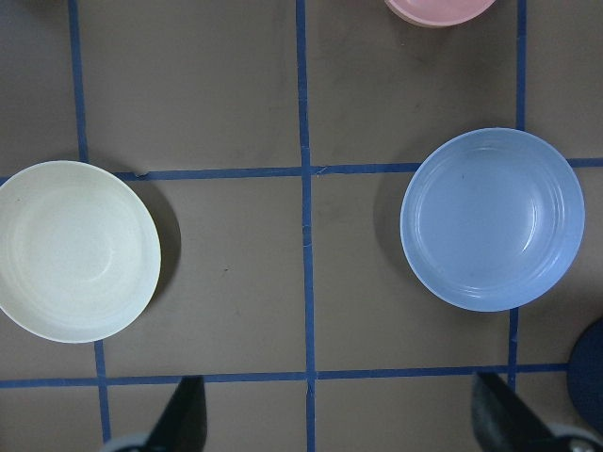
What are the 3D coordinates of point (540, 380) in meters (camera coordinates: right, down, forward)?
(0.282, 0.185, 0.520)

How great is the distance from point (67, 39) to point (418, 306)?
492 mm

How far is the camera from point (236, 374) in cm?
51.8

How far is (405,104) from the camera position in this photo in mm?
483

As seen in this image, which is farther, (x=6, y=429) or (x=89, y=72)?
(x=6, y=429)

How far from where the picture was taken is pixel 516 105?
0.484m

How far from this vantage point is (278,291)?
50.7 cm

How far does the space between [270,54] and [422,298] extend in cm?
32.3

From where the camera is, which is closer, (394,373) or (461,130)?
(461,130)

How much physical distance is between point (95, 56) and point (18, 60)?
86 millimetres

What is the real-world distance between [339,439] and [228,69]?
0.449 m

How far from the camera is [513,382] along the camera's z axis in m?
0.520

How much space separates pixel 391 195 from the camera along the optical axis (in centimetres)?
49.5

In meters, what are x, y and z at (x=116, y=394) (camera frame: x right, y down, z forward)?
(-0.223, 0.200, 0.521)

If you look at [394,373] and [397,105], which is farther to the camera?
[394,373]

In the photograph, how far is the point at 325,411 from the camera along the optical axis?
0.523 metres

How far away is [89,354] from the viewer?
515 millimetres
